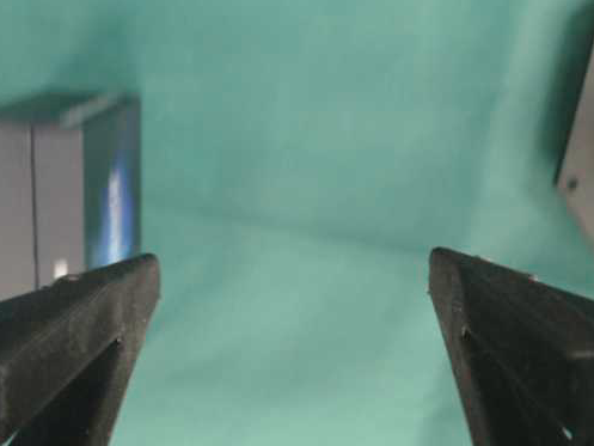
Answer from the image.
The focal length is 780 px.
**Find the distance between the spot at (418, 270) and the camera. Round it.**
Close to 42 cm.

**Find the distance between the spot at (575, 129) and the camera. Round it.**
Close to 37 cm.

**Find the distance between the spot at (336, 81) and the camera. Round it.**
Close to 40 cm.

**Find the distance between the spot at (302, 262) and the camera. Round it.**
Close to 42 cm.

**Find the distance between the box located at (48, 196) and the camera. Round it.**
Close to 33 cm.

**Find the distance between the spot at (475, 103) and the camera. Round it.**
Close to 39 cm.

